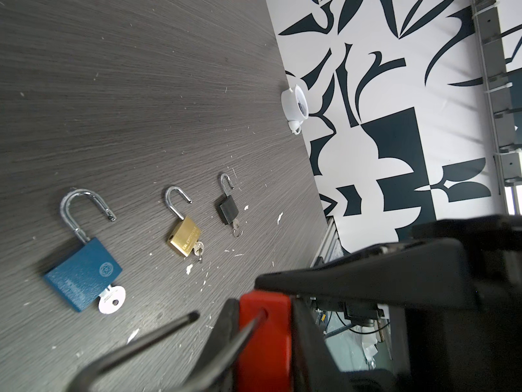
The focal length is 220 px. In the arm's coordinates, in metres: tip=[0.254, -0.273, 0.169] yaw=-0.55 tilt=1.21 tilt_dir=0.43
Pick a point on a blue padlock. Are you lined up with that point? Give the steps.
Blue padlock: pixel (82, 274)
Spot straight below the gripper: (101, 305)
Error right in the image ≈ -0.021 m
Error up in the image ≈ 0.020 m
Image right, in the arm's axes = (cos(yaw), sin(yaw)) = (cos(-0.55), sin(-0.55)) = (0.853, -0.523)
Image up, in the arm's axes = (-sin(yaw), cos(yaw)) = (0.523, 0.853)
Move = error right × image right + error up × image up = -0.021 × (0.853, -0.523) + 0.020 × (0.523, 0.853) = (-0.007, 0.028) m
New position = tip + move = (0.254, -0.273) + (-0.007, 0.028) = (0.247, -0.245) m
Length of the move = √((-0.007)² + 0.028²) = 0.029 m
Lined up (within 0.02 m)? 0.029 ≥ 0.02, so no
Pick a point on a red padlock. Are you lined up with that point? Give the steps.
Red padlock: pixel (264, 335)
Spot straight below the gripper: (101, 305)
Error right in the image ≈ -0.009 m (measured parallel to the ground, though from here the point appears right of the landing spot)
Error up in the image ≈ -0.005 m
Image right, in the arm's axes = (cos(yaw), sin(yaw)) = (cos(-0.55), sin(-0.55)) = (0.853, -0.523)
Image up, in the arm's axes = (-sin(yaw), cos(yaw)) = (0.523, 0.853)
Move = error right × image right + error up × image up = -0.009 × (0.853, -0.523) + (-0.005) × (0.523, 0.853) = (-0.010, 0.000) m
New position = tip + move = (0.254, -0.273) + (-0.010, 0.000) = (0.244, -0.273) m
Length of the move = √((-0.010)² + 0.000²) = 0.010 m
Lined up (within 0.02 m)? 0.010 < 0.02, so yes
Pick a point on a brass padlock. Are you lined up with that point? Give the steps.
Brass padlock: pixel (184, 241)
Spot straight below the gripper: (101, 305)
Error right in the image ≈ 0.065 m
Error up in the image ≈ 0.057 m
Image right, in the arm's axes = (cos(yaw), sin(yaw)) = (cos(-0.55), sin(-0.55)) = (0.853, -0.523)
Image up, in the arm's axes = (-sin(yaw), cos(yaw)) = (0.523, 0.853)
Move = error right × image right + error up × image up = 0.065 × (0.853, -0.523) + 0.057 × (0.523, 0.853) = (0.085, 0.015) m
New position = tip + move = (0.254, -0.273) + (0.085, 0.015) = (0.339, -0.258) m
Length of the move = √(0.085² + 0.015²) = 0.086 m
Lined up (within 0.02 m)? 0.086 ≥ 0.02, so no
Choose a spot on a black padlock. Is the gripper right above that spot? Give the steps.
Black padlock: pixel (226, 210)
Spot straight below the gripper: (101, 305)
Error right in the image ≈ 0.125 m
Error up in the image ≈ 0.107 m
Image right, in the arm's axes = (cos(yaw), sin(yaw)) = (cos(-0.55), sin(-0.55)) = (0.853, -0.523)
Image up, in the arm's axes = (-sin(yaw), cos(yaw)) = (0.523, 0.853)
Move = error right × image right + error up × image up = 0.125 × (0.853, -0.523) + 0.107 × (0.523, 0.853) = (0.163, 0.026) m
New position = tip + move = (0.254, -0.273) + (0.163, 0.026) = (0.417, -0.247) m
Length of the move = √(0.163² + 0.026²) = 0.165 m
Lined up (within 0.02 m)? 0.165 ≥ 0.02, so no
